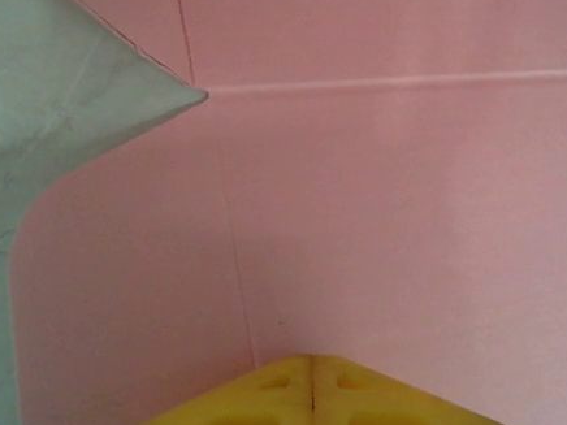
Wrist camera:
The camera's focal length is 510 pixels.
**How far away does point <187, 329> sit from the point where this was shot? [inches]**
I'd say 3.7 inches.

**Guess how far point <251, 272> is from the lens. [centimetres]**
Depth: 9.7 centimetres.

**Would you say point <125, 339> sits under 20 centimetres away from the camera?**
Yep.

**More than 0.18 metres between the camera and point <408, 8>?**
Nope.

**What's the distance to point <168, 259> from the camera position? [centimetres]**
9.4 centimetres from the camera.

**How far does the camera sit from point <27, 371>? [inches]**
Approximately 3.4 inches.

